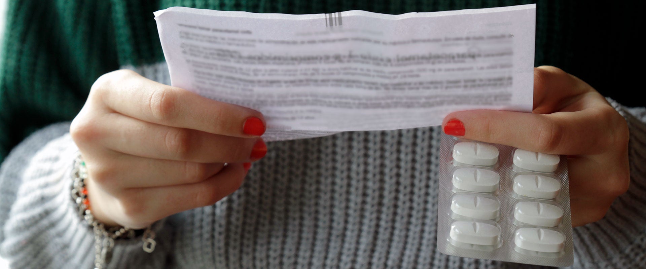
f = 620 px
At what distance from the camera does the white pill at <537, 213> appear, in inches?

Around 10.0 in

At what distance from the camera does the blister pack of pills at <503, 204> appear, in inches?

Around 10.4 in

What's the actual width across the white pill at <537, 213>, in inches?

Around 0.4 in

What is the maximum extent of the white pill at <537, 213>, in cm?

Around 2.0 cm

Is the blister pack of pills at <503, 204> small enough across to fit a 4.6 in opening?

Yes

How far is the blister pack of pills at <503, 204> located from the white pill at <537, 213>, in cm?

Around 1.5 cm

